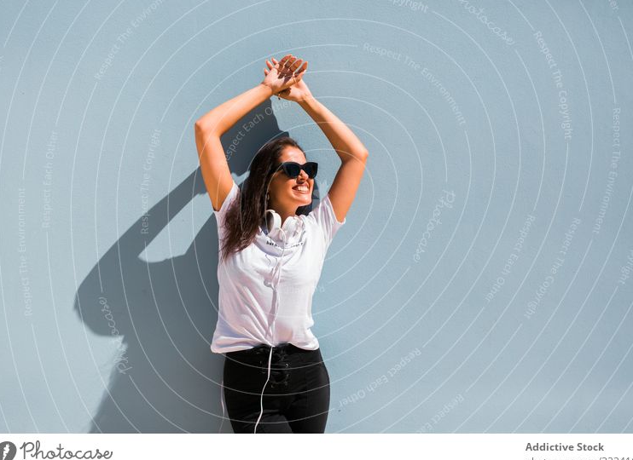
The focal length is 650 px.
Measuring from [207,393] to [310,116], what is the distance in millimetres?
1199

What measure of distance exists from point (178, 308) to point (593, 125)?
6.30ft

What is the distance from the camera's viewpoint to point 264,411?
7.69ft

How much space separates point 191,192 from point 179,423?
0.95 meters

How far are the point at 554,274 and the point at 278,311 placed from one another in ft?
4.11

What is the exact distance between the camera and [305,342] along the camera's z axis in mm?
2379

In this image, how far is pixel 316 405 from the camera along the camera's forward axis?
2.37m

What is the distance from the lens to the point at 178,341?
264 cm

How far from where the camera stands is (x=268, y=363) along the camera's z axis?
2307 mm

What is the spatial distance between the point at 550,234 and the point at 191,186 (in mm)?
1532

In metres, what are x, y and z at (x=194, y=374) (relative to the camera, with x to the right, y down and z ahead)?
(-0.50, 0.59, 2.64)

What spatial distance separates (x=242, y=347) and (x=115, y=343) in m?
0.63

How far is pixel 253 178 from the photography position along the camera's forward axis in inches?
96.3

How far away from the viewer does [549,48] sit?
2753mm

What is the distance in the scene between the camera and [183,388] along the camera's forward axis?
265 centimetres

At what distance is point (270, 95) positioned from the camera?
2.47m

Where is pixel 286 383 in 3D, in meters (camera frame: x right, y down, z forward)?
(-0.11, 0.55, 2.32)

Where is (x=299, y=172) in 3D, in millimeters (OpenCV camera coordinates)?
(-64, -209, 2355)
